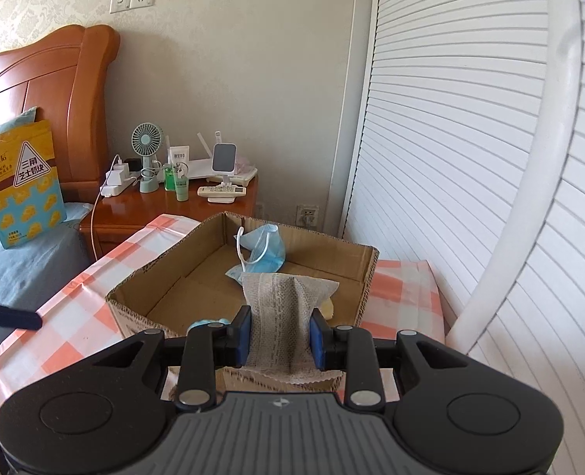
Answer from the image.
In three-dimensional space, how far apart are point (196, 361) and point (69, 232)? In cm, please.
79.1 cm.
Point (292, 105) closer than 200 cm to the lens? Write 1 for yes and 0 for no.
1
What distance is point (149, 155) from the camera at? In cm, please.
76.2 cm.
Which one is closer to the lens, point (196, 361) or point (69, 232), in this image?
Point (196, 361).
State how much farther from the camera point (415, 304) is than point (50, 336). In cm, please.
12.7 cm.
